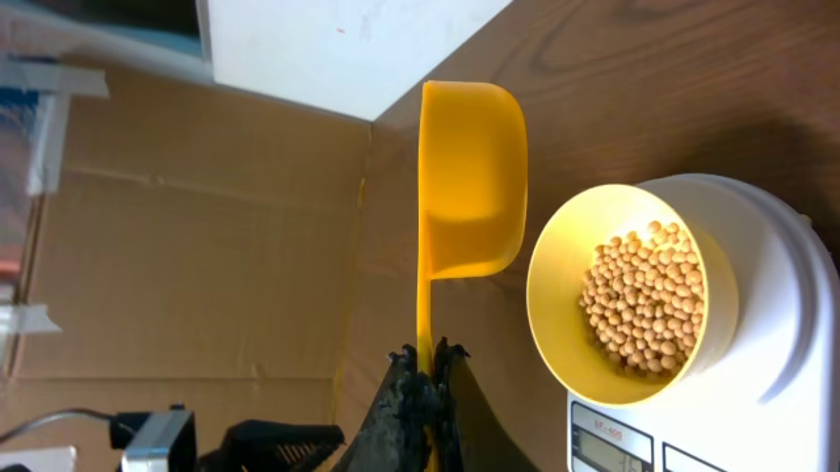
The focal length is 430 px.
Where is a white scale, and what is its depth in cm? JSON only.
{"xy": [744, 418], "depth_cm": 21.2}
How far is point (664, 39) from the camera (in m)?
0.313
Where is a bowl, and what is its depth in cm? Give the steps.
Location: (613, 210)
Opposite edges: (573, 198), (676, 382)
Size in the image = √((676 − 573)² + (382 − 198)²) = 211 px
Real size ≈ 11.5 cm
Depth = focal length × real size / size in the image = 430 × 11.5 / 211 = 23.4 cm
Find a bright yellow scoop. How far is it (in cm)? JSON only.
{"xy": [474, 143], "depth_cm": 11.0}
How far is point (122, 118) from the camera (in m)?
0.822
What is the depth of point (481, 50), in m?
0.571
